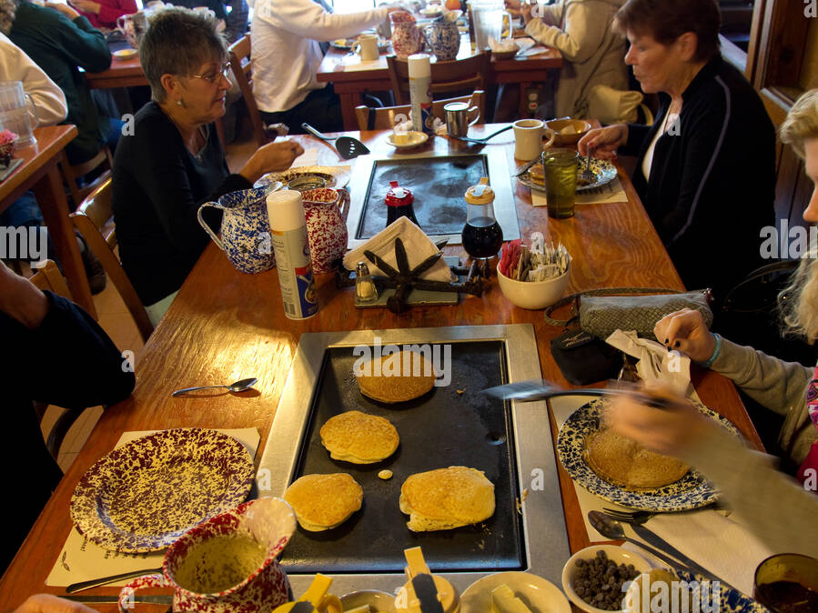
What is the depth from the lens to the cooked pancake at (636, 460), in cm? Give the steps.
Edges: (584, 438), (678, 480)
Actual size parallel to the image plane ≈ 17.8 cm
Size in pixels = √((678 - 584)² + (480 - 438)²) = 103 px
Focal length ≈ 720 px
Distance = focal length · actual size / size in pixels = 720 · 17.8 / 103 = 124.4 cm
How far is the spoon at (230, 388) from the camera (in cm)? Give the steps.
Edges: (172, 395), (256, 383)
Actual size parallel to the image plane ≈ 18.6 cm
Size in pixels = √((256 - 172)² + (395 - 383)²) = 85 px
Distance = focal length · actual size / size in pixels = 720 · 18.6 / 85 = 157.6 cm
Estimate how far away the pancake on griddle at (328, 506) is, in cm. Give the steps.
Edges: (284, 498), (363, 498)
Actual size parallel to the image plane ≈ 13.3 cm
Size in pixels = 363 - 284 = 79 px
Distance = focal length · actual size / size in pixels = 720 · 13.3 / 79 = 121.2 cm
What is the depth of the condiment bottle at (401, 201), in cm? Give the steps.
Edges: (390, 181), (390, 224)
Actual size parallel to the image plane ≈ 12.3 cm
Size in pixels = 224 - 181 = 43 px
Distance = focal length · actual size / size in pixels = 720 · 12.3 / 43 = 206.0 cm
